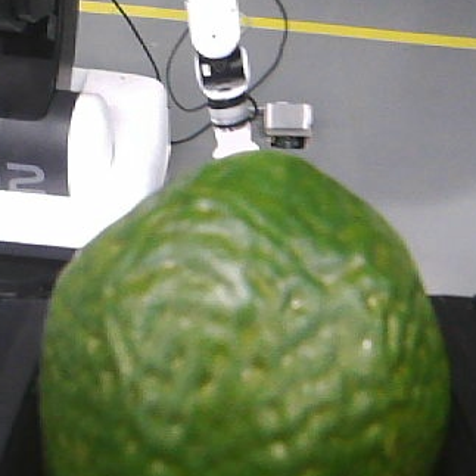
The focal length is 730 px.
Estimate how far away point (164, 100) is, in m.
1.476
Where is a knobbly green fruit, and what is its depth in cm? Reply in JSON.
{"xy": [243, 375], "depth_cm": 7.9}
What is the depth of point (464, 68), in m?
2.169
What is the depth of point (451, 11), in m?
2.403
